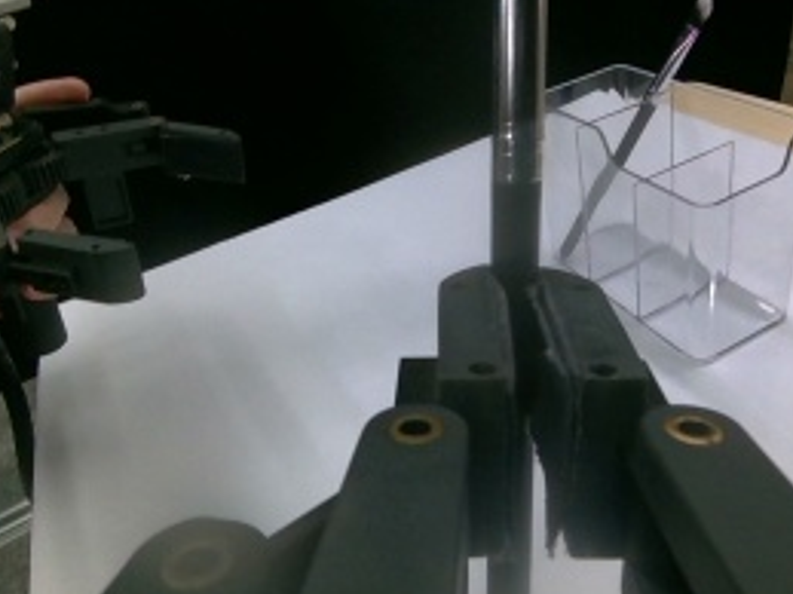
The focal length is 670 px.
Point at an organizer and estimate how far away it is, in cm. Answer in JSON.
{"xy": [684, 215], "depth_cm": 26.8}
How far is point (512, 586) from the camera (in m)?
0.095
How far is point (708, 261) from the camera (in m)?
0.281
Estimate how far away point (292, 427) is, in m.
0.327
